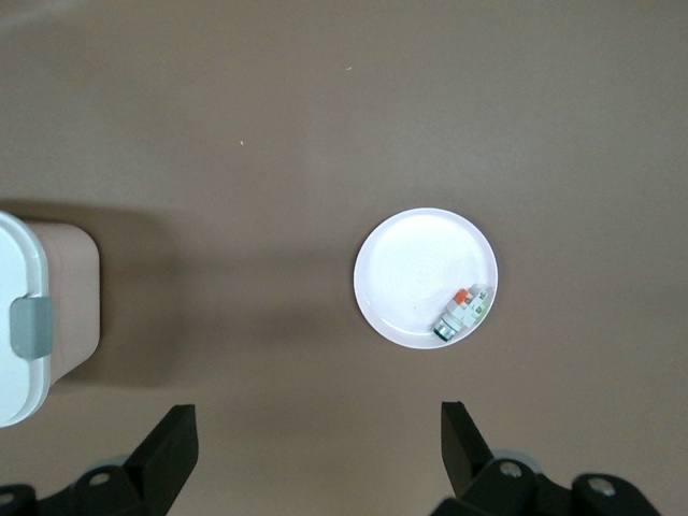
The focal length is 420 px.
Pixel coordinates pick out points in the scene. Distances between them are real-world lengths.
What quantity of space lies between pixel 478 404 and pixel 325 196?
354 millimetres

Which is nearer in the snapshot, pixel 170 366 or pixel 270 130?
pixel 270 130

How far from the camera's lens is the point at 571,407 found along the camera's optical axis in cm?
56.4

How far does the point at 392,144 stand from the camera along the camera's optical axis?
21.01 inches

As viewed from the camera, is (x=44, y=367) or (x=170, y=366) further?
(x=170, y=366)

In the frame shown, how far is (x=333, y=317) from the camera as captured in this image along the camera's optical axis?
56.7cm

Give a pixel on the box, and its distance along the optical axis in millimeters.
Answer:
(22,324), 426 millimeters

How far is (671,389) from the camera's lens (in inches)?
21.78

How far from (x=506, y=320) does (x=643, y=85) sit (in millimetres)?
336

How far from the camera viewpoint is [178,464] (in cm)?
13.3

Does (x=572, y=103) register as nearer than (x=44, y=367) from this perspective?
No

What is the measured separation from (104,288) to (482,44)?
0.597 m

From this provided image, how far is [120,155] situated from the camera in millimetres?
555

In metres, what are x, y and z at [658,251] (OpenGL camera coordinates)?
(0.403, 0.011, -0.531)

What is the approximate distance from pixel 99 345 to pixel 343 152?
44.0 centimetres

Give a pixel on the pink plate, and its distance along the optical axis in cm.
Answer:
(409, 270), 55.1 cm

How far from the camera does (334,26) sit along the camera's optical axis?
51.9 cm

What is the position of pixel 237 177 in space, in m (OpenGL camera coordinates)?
(-0.145, 0.108, -0.550)

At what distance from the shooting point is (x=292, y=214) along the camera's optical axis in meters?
0.553
